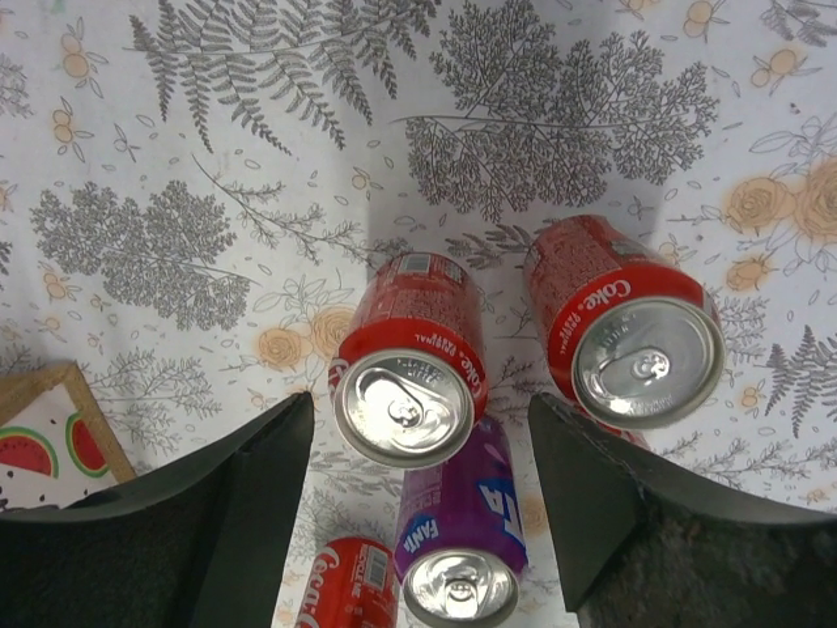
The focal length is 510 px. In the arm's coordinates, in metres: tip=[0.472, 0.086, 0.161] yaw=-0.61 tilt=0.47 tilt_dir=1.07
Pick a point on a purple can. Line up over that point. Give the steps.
Purple can: pixel (464, 537)
Going straight down, the gripper lands at: (430, 307)
Error right in the picture: about 0.016 m
Error up in the picture: about -0.103 m
Picture right, in the arm's axes = (cos(yaw), sin(yaw)) = (cos(-0.61), sin(-0.61)) = (0.820, -0.573)
Picture up, in the arm's axes = (-sin(yaw), cos(yaw)) = (0.573, 0.820)
Move = error right * picture right + error up * picture up = 0.016 * (0.820, -0.573) + (-0.103) * (0.573, 0.820) = (-0.046, -0.094) m
Goal = tip + move = (0.472, 0.086) + (-0.046, -0.094) = (0.426, -0.008) m
Length of the move = sqrt((-0.046)^2 + (-0.094)^2) = 0.105 m
Lined up before the move (within 0.02 m)? 0.105 >= 0.02, so no
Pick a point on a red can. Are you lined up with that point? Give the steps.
Red can: pixel (407, 373)
Going straight down, the gripper lands at: (430, 307)
Error right in the picture: about -0.007 m
Error up in the picture: about -0.017 m
Picture right, in the arm's axes = (cos(yaw), sin(yaw)) = (cos(-0.61), sin(-0.61)) = (0.820, -0.573)
Picture up, in the arm's axes = (-sin(yaw), cos(yaw)) = (0.573, 0.820)
Move = error right * picture right + error up * picture up = -0.007 * (0.820, -0.573) + (-0.017) * (0.573, 0.820) = (-0.015, -0.010) m
Goal = tip + move = (0.472, 0.086) + (-0.015, -0.010) = (0.457, 0.076) m
Length of the move = sqrt((-0.015)^2 + (-0.010)^2) = 0.018 m
Lined up (within 0.02 m)? 0.018 < 0.02, so yes
